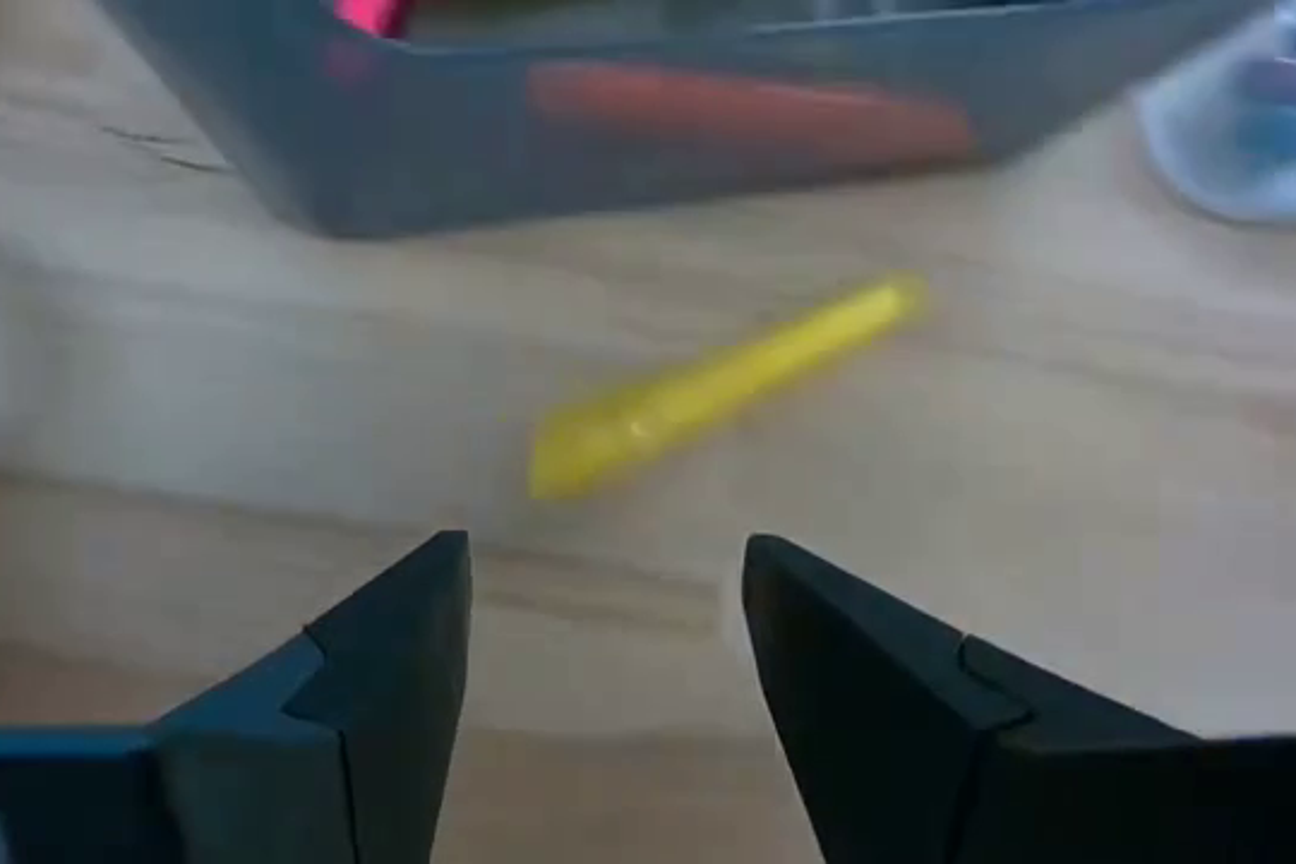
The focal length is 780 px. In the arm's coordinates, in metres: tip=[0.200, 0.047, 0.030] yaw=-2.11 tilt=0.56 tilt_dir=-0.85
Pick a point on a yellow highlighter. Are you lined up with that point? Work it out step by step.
Yellow highlighter: pixel (610, 433)
Going straight down, the gripper lands at: (568, 578)
Gap right in the picture: about 0.007 m
Gap up in the picture: about 0.027 m
Picture right, in the arm's axes = (cos(yaw), sin(yaw)) = (cos(-2.11), sin(-2.11)) = (-0.513, -0.858)
Picture up, in the arm's axes = (-sin(yaw), cos(yaw)) = (0.858, -0.513)
Move = gap right * picture right + gap up * picture up = 0.007 * (-0.513, -0.858) + 0.027 * (0.858, -0.513) = (0.020, -0.020) m
Target = tip + move = (0.200, 0.047) + (0.020, -0.020) = (0.220, 0.027) m
Distance to move = sqrt(0.020^2 + (-0.020)^2) = 0.028 m
Lined up (within 0.02 m)? 0.028 >= 0.02, so no
